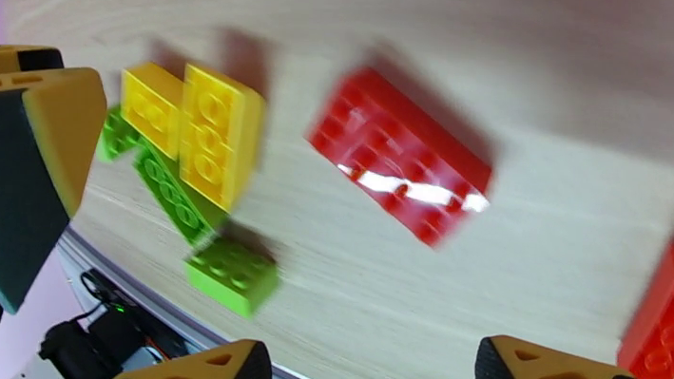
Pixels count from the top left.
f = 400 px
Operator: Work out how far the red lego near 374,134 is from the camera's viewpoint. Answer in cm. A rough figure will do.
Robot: 14 cm.
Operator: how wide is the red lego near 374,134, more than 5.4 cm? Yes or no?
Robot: No.
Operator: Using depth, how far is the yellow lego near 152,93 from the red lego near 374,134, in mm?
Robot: 120 mm.
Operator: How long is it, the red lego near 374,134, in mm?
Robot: 60 mm.
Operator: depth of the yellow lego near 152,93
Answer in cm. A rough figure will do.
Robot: 18 cm.
